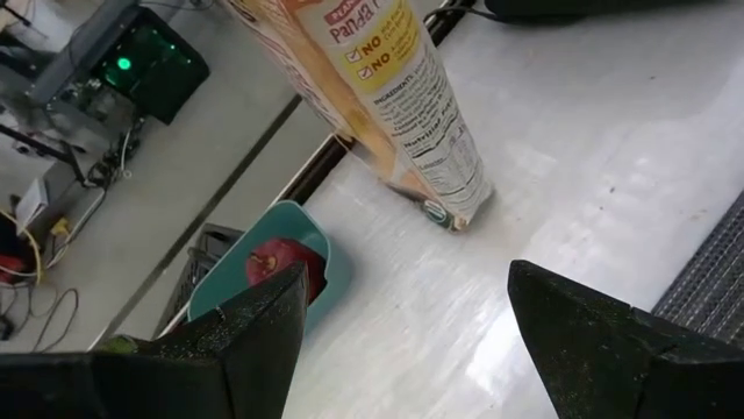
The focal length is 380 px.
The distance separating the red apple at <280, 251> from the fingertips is 0.232m.
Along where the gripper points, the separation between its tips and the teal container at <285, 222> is 0.261m.
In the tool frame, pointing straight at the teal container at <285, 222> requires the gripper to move down.
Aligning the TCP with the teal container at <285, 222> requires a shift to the left.
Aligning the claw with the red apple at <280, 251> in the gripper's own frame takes 0.092m to the left and 0.086m down.
